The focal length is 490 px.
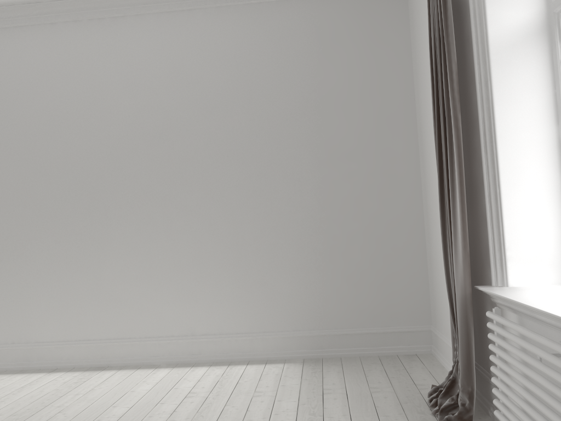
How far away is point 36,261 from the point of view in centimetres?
404

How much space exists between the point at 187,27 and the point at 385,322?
9.43ft

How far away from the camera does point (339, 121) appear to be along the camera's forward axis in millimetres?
3888

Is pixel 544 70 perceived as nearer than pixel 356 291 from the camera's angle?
Yes

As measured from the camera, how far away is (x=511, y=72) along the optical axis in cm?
229

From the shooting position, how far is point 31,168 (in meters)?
4.08

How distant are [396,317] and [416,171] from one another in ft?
3.78

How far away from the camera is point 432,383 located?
9.95 ft

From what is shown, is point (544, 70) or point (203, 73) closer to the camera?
point (544, 70)

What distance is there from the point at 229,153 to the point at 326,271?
4.02 ft

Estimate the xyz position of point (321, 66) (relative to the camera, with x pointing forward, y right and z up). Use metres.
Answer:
(3.92, 0.33, 1.16)

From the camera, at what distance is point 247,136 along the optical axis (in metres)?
3.94

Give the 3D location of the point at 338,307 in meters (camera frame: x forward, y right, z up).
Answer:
(3.83, 0.46, -0.77)

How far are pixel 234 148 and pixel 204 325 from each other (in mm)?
1452

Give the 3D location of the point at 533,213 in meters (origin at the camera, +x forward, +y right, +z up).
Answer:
(2.25, 1.17, -0.01)

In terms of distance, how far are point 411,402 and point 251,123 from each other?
2.37m

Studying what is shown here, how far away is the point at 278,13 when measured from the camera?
13.0ft

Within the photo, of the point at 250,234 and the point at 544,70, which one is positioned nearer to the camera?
the point at 544,70

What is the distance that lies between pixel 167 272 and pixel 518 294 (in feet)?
8.94

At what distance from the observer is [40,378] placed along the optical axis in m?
3.70

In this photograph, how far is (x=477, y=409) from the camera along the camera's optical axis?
2.56 m
